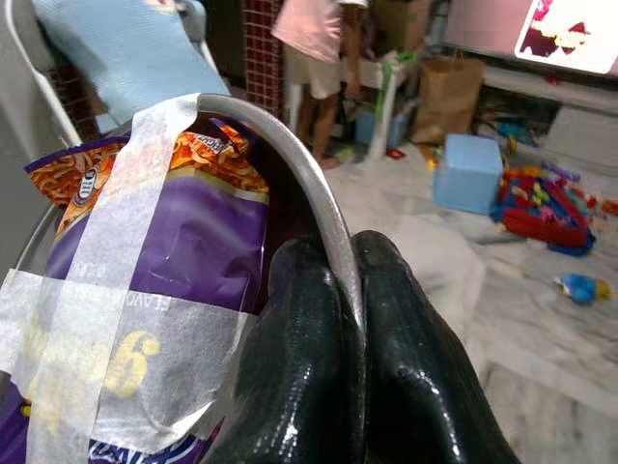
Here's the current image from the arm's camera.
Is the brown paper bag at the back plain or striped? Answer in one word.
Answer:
plain
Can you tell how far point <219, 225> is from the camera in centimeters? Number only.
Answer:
11.2
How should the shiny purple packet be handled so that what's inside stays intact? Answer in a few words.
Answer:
gently, without squeezing it
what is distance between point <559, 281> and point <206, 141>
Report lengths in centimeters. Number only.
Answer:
134.1
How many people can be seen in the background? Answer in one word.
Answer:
one
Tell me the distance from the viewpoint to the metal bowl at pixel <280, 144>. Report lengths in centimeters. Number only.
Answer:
10.6
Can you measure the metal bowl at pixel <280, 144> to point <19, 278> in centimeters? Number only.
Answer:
12.4
